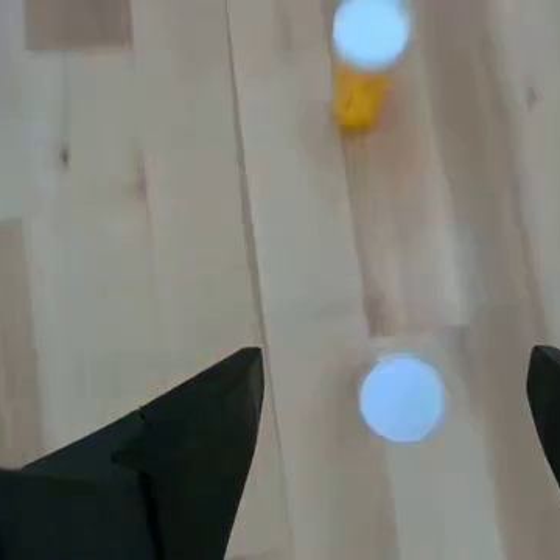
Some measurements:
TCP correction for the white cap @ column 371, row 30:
Left by 0.2 inches, up by 3.0 inches
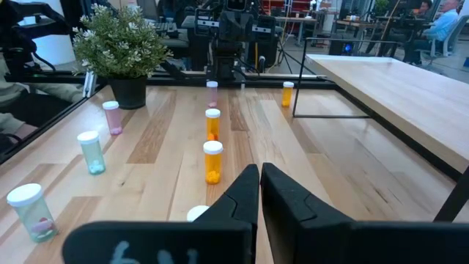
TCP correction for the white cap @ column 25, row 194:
Left by 8.7 inches, down by 3.2 inches
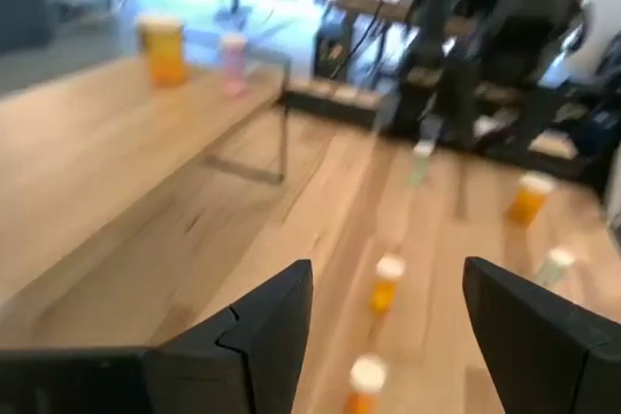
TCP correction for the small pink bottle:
Left by 5.4 inches, up by 3.6 inches
